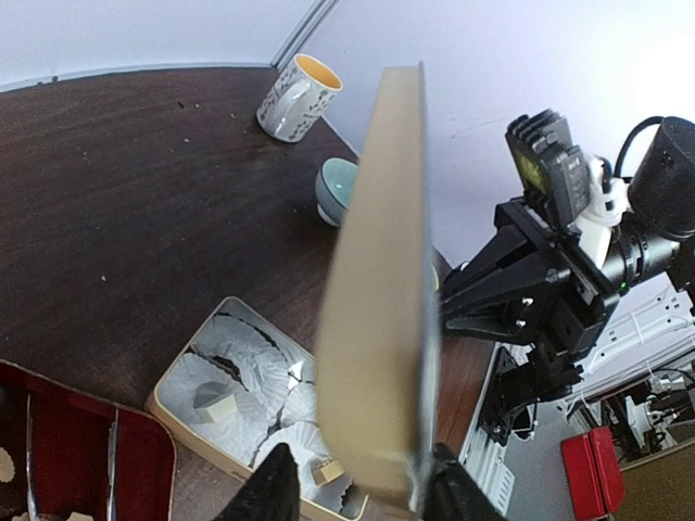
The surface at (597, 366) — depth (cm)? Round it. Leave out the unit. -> 42
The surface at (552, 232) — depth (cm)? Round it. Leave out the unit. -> 19
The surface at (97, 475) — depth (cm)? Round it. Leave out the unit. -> 19
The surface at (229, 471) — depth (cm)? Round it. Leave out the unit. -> 25
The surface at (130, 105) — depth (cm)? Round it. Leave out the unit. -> 38
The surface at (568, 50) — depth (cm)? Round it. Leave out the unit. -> 48
